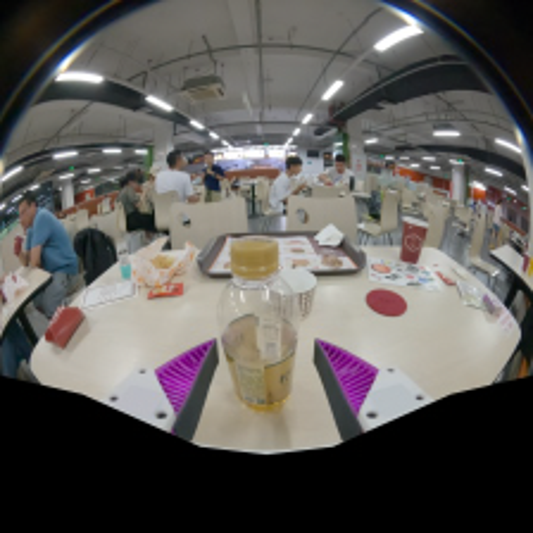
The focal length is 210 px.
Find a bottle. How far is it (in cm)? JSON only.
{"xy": [258, 312], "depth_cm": 12.2}
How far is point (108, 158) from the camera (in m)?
4.858
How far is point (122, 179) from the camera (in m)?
2.012
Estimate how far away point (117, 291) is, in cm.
39.9
